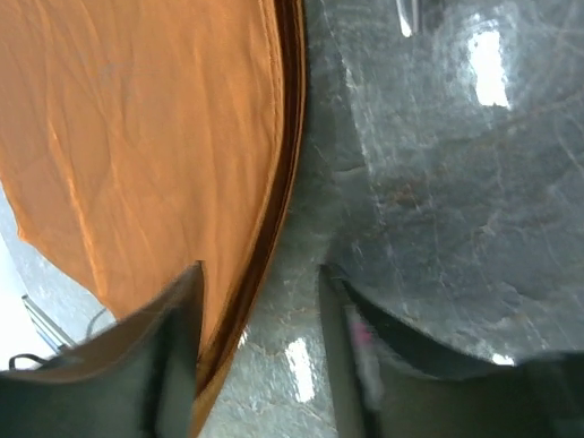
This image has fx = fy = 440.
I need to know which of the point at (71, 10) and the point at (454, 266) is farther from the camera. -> the point at (71, 10)
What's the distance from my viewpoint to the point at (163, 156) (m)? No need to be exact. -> 0.19 meters
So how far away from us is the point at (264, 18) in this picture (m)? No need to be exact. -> 0.12 meters
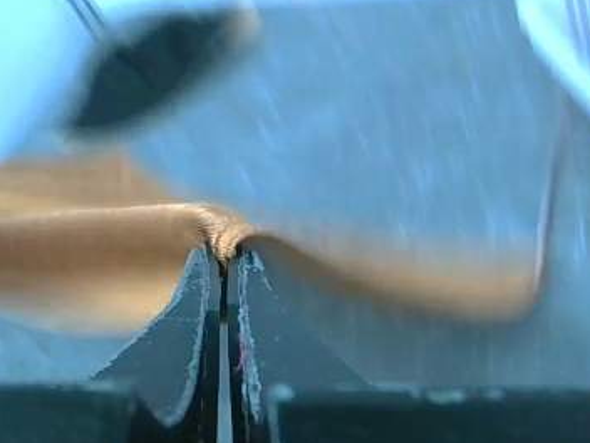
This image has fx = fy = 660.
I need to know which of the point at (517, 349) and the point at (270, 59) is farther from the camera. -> the point at (270, 59)
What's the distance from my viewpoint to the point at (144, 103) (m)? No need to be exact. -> 0.86 meters
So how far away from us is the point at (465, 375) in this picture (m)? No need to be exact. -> 0.52 meters
